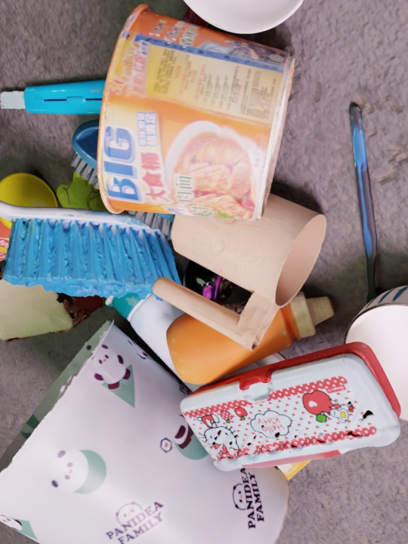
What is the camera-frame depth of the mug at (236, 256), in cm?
57.6
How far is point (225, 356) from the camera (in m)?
0.587
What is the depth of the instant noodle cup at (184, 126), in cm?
50.2
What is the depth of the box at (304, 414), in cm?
58.1
